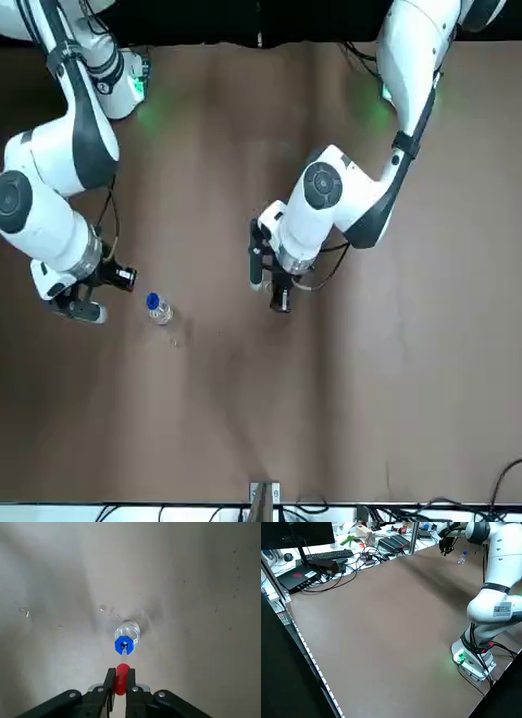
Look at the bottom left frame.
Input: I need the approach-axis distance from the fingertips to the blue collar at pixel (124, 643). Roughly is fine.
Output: 6 in.
